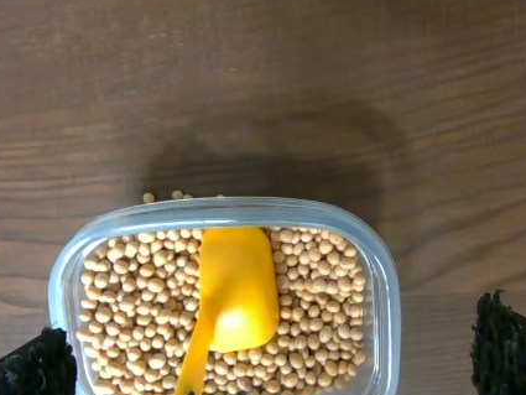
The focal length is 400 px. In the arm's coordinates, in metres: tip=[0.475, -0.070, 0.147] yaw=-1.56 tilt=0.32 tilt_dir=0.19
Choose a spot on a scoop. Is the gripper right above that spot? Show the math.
Scoop: pixel (239, 296)
Where the gripper would land: (271, 255)
Gap right in the picture ~ -0.014 m
Gap up in the picture ~ -0.015 m
Picture right, in the arm's axes = (cos(yaw), sin(yaw)) = (cos(-1.56), sin(-1.56)) = (0.011, -1.000)
Picture up, in the arm's axes = (-sin(yaw), cos(yaw)) = (1.000, 0.011)
Move = gap right * picture right + gap up * picture up = -0.014 * (0.011, -1.000) + (-0.015) * (1.000, 0.011) = (-0.015, 0.014) m
Target = tip + move = (0.475, -0.070) + (-0.015, 0.014) = (0.460, -0.056) m
Length of the move = sqrt((-0.015)**2 + 0.014**2) = 0.021 m
Lined up (within 0.02 m)? 0.021 >= 0.02, so no
